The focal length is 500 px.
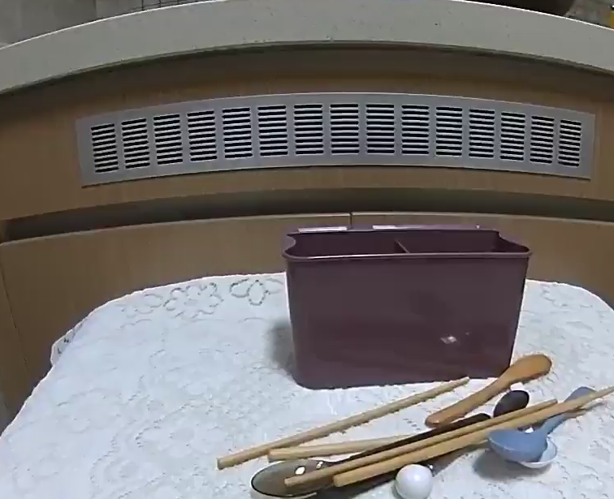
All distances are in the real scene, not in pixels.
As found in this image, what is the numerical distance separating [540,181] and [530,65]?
5.37 inches

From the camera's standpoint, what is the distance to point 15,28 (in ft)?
2.182

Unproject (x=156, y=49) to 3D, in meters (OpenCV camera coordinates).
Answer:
(-0.151, -0.213, 0.473)

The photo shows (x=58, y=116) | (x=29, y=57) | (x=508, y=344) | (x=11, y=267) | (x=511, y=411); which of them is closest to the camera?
(x=511, y=411)

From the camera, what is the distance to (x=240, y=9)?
0.463 meters

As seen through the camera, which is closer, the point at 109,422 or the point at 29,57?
the point at 109,422

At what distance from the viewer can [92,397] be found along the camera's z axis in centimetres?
36.3

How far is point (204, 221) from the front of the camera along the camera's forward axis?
55.4 centimetres

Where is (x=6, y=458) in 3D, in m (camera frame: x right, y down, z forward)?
(-0.218, 0.138, 0.289)

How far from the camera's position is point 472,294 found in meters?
0.355

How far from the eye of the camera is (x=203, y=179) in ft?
1.767

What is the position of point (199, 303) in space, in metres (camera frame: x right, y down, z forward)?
(-0.116, 0.056, 0.529)

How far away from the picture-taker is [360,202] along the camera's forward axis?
1.814 feet

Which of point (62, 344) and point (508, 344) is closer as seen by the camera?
point (508, 344)

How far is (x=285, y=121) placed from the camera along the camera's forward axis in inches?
20.53

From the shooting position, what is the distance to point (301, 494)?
255 millimetres

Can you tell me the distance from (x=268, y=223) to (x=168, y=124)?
0.157 m

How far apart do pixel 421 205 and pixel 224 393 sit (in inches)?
12.29

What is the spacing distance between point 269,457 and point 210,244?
1.024ft

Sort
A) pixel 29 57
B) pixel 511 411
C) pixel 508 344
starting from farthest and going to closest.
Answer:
pixel 29 57, pixel 508 344, pixel 511 411

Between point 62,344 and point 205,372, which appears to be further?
point 62,344

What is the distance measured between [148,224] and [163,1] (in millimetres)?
705

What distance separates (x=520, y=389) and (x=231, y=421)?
212 mm
